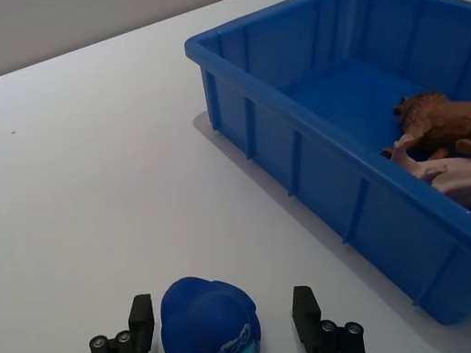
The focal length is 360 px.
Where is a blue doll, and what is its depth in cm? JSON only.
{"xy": [211, 327], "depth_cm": 14.2}
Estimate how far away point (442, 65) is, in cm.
27.1
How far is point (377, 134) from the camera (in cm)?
26.2
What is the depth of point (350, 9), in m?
0.312
